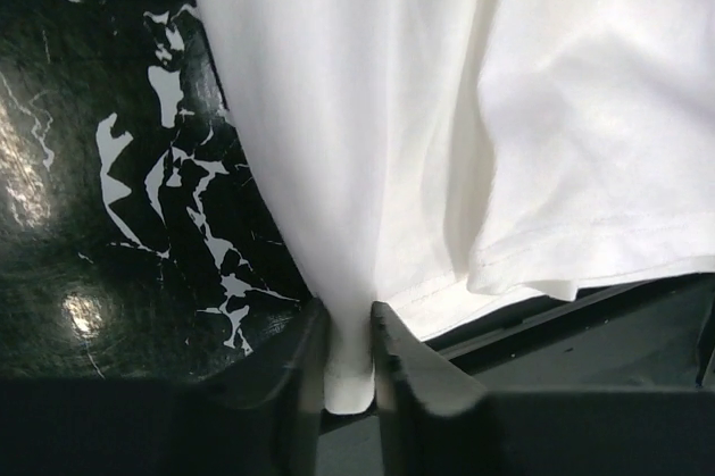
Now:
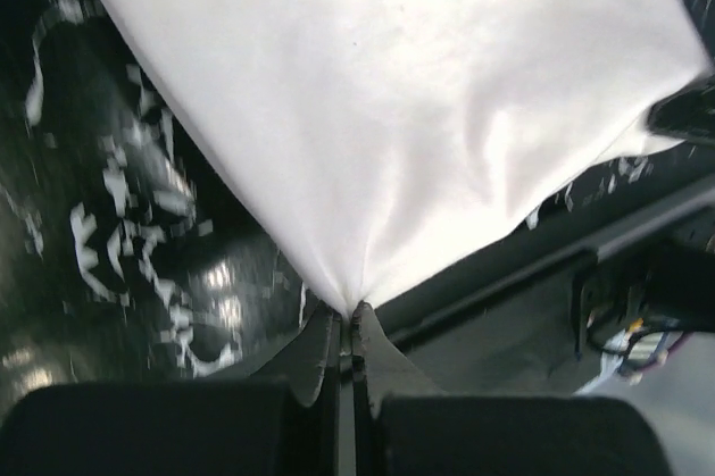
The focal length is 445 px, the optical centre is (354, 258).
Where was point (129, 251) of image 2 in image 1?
[174, 187]
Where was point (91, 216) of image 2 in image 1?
[126, 129]
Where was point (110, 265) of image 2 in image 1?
[148, 202]
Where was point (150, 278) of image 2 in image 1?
[201, 227]
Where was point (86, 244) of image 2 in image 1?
[117, 170]
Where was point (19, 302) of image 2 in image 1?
[20, 241]
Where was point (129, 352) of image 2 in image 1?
[162, 323]
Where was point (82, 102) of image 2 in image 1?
out of view
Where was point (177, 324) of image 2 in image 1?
[229, 293]
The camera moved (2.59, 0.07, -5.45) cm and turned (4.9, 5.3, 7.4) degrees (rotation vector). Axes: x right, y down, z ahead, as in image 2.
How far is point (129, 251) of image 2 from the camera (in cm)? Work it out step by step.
Match in image 1: (174, 187)
Lens distortion: small
Corrected for the turn = (174, 187) rotated by (-4.9, -5.3, -7.4) degrees = (120, 251)
Parallax in x = 120 - 129 = -9 px, too small to triangulate
Depth ~ 17.2 cm
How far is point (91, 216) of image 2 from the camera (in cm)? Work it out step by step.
Match in image 1: (126, 129)
Lens distortion: small
Corrected for the turn = (126, 129) rotated by (-4.9, -5.3, -7.4) degrees = (63, 197)
Parallax in x = 63 - 91 = -28 px
Pixels from centre = 63 - 354 = -291 px
Depth = (focal length * move right - pixels from centre * move ahead) / parallax = (445 * 2.59 - (-291) * (-5.45)) / (-28) = (1152.55 - 1585.95) / (-28) = -433.4 / (-28) = 15.5 cm
